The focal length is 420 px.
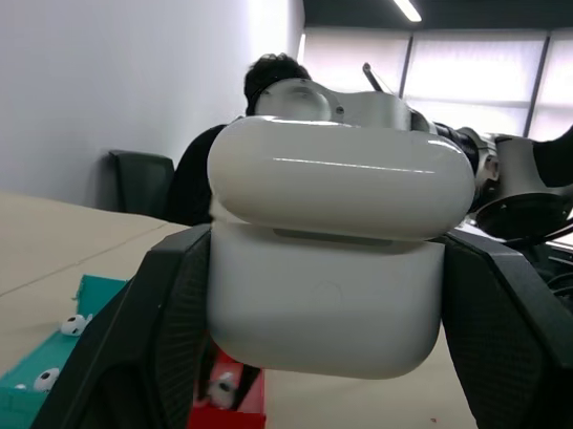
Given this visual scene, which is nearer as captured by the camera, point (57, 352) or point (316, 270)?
point (316, 270)

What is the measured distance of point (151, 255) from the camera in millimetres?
76

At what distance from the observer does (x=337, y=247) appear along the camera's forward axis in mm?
84

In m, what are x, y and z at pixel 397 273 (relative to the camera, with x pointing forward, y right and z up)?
(0.083, 0.022, -0.012)

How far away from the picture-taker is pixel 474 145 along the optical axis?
300 millimetres

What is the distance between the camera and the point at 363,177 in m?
0.077

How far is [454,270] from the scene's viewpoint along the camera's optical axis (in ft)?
0.274

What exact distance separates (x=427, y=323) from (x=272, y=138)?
4.8cm

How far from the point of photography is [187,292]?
0.074m

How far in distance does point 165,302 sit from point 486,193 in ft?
0.989

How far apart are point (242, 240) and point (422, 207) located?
36 mm

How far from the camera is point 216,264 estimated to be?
0.283 ft

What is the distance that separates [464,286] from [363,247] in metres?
0.021

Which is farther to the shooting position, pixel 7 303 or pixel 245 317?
pixel 7 303

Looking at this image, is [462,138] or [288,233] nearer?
[288,233]

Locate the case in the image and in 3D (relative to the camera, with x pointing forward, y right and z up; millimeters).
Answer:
(332, 255), at (84, 9, -8)

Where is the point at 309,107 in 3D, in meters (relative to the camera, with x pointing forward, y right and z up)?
(0.231, 0.013, 0.060)

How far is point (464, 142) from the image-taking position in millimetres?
295
